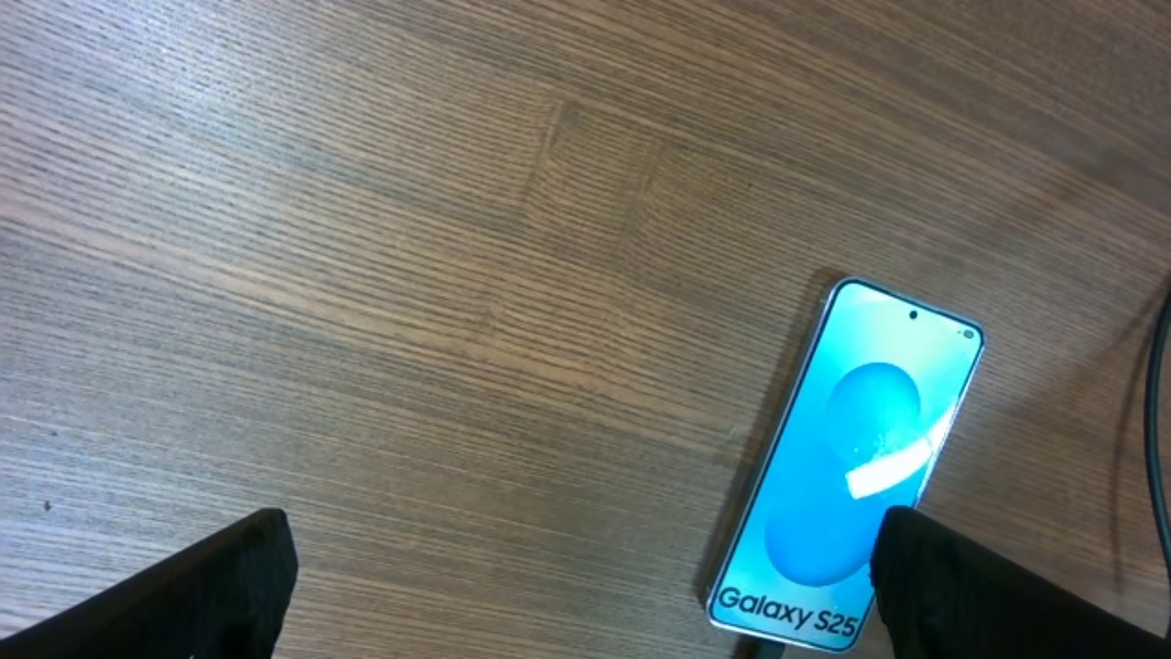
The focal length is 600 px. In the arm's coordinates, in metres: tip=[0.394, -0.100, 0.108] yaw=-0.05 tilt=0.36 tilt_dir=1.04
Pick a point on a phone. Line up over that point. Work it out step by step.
Phone: pixel (897, 350)
Going straight down, the gripper lands at: (526, 377)
Gap right in the image ≈ 0.144 m
Gap up in the image ≈ 0.007 m
Image right, in the arm's axes = (cos(yaw), sin(yaw)) = (cos(-0.05), sin(-0.05)) = (0.999, -0.050)
Image up, in the arm's axes = (-sin(yaw), cos(yaw)) = (0.050, 0.999)
Move = gap right × image right + gap up × image up = 0.144 × (0.999, -0.050) + 0.007 × (0.050, 0.999) = (0.144, 0.000) m
Target = tip + move = (0.394, -0.100) + (0.144, 0.000) = (0.538, -0.100) m
Distance to move = √(0.144² + 0.000²) = 0.144 m
Lined up to begin with (within 0.02 m)? 0.144 ≥ 0.02, so no
